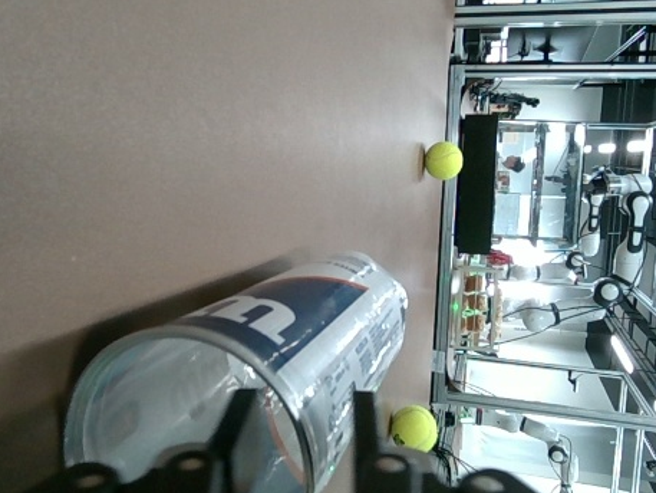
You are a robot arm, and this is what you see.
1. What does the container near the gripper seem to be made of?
It seems to be made of clear plastic.
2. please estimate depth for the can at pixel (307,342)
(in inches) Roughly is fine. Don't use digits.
seven inches
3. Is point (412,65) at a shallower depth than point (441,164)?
yes
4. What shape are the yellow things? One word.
Round
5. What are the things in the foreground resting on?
A plain brownish tabletop
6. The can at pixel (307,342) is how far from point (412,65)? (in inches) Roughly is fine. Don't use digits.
twenty-six inches
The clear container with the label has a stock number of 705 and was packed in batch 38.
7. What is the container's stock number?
The container's stock number is 705.
